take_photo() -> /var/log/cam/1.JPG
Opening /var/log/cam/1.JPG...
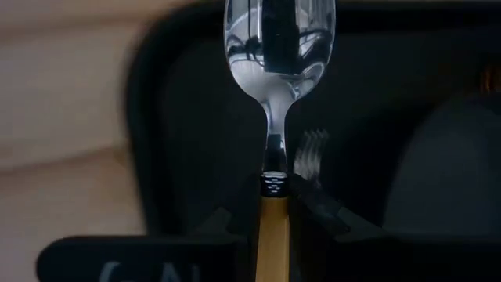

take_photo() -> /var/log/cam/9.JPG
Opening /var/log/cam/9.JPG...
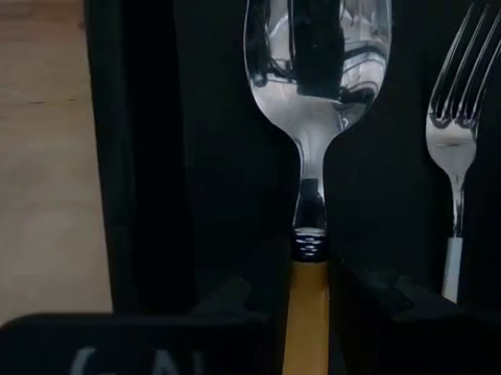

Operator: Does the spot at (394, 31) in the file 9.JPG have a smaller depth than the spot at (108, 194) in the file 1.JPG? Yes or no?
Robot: Yes.
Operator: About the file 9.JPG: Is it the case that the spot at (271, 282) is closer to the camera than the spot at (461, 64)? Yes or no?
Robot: Yes.
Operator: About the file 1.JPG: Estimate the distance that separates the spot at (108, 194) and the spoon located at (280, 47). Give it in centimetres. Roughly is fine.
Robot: 12cm.
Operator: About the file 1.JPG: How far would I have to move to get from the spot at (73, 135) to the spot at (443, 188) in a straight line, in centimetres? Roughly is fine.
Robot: 30cm.
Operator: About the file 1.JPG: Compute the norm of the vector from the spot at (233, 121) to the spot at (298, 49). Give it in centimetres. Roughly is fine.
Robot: 7cm.
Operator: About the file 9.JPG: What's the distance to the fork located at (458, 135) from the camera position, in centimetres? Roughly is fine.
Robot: 11cm.
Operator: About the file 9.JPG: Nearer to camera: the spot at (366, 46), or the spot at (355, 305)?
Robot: The spot at (355, 305).
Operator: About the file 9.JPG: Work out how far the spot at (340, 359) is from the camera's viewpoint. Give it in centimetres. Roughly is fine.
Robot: 11cm.
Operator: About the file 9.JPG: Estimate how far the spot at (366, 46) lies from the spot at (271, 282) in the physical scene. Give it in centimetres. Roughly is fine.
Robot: 7cm.
